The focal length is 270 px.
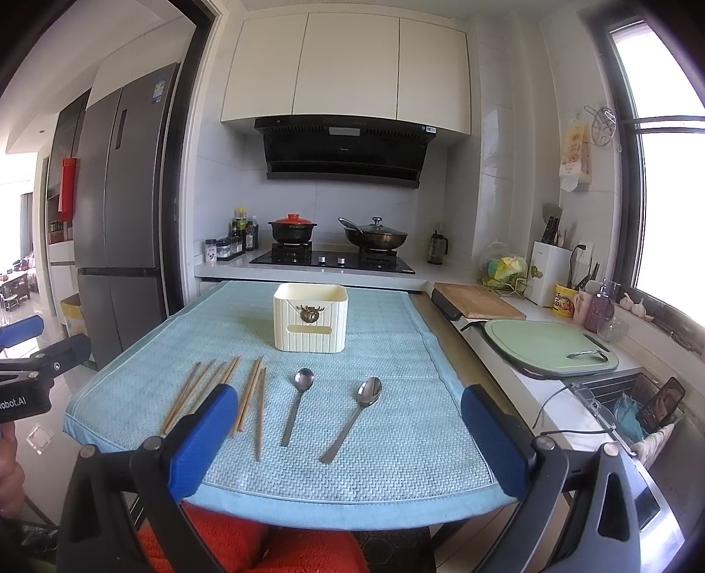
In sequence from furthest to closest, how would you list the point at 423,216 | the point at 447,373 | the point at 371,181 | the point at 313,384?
the point at 423,216
the point at 371,181
the point at 447,373
the point at 313,384

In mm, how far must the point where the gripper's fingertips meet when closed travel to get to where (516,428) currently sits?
80

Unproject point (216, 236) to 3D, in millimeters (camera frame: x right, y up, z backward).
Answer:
(-694, 362, -1266)

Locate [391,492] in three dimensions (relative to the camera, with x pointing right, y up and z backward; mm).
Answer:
(53, -233, -276)

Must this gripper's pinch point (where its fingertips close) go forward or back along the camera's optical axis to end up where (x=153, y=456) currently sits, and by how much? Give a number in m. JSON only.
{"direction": "back", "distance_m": 0.069}

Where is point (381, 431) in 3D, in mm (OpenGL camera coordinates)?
(51, -195, -385)

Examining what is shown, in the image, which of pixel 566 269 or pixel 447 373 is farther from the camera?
pixel 566 269

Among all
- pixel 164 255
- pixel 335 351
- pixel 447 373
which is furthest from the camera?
pixel 164 255

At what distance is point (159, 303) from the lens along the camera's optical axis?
1.063 metres

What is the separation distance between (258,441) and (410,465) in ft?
0.707

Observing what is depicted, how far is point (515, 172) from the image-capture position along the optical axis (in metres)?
0.976

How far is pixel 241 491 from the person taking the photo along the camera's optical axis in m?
0.257

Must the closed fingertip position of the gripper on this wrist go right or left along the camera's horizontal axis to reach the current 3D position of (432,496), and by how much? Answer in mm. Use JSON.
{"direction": "right", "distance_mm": 104}

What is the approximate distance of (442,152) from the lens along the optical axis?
4.631 ft

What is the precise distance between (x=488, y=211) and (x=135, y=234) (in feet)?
5.438

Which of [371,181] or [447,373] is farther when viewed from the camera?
[371,181]

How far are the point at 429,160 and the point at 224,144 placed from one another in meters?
1.185

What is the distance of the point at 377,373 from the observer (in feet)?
1.764

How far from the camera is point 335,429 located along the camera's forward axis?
0.383m

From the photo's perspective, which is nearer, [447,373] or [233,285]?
[447,373]

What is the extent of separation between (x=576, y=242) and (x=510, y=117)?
0.677 m

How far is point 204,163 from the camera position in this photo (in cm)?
99.1

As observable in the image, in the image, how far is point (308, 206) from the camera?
1539mm

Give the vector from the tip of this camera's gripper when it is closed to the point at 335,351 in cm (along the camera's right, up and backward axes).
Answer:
(-3.1, -6.9, -47.4)

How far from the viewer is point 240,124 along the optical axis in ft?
3.670

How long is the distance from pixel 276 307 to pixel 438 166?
4.636 ft

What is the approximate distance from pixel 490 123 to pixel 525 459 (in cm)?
137.3
